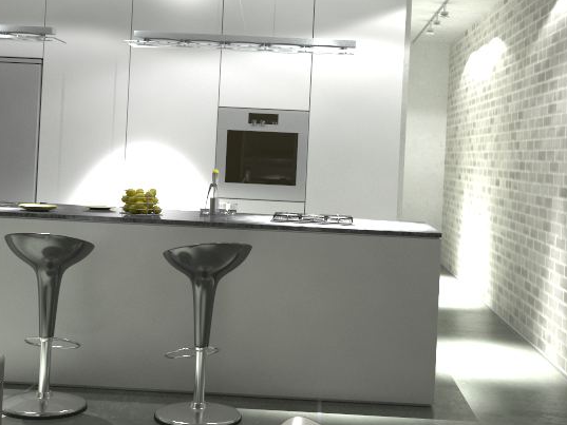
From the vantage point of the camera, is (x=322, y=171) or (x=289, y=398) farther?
(x=322, y=171)

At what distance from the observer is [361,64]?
7.09m

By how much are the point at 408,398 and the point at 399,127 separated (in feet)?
8.12

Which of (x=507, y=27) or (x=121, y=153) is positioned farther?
(x=507, y=27)

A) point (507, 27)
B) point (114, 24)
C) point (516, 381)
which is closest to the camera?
point (516, 381)

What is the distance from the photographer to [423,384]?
17.4ft

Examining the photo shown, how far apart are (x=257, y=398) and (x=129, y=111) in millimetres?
2782

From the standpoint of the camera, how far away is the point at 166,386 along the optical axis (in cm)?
536

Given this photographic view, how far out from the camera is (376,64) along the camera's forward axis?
7.09 m

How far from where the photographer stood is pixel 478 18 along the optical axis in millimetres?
10301

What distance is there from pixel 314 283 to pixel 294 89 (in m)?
2.27

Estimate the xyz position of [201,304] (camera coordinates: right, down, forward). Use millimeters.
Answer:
(-419, 465, 4815)

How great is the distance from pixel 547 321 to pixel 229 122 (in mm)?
2773

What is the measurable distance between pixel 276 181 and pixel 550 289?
85.3 inches

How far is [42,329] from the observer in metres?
4.91

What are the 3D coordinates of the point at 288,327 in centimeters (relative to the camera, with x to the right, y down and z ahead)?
(3, 64, 532)

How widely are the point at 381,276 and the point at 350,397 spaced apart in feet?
2.29

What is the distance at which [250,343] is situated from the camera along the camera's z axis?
5.33 m

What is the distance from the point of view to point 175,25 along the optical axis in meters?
7.13

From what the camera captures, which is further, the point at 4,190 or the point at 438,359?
the point at 4,190

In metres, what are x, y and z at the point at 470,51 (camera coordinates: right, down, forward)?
(2.20, -1.90, 10.87)

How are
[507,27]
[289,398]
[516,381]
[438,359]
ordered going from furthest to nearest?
[507,27] > [438,359] > [516,381] > [289,398]

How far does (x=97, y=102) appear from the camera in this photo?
7189 millimetres
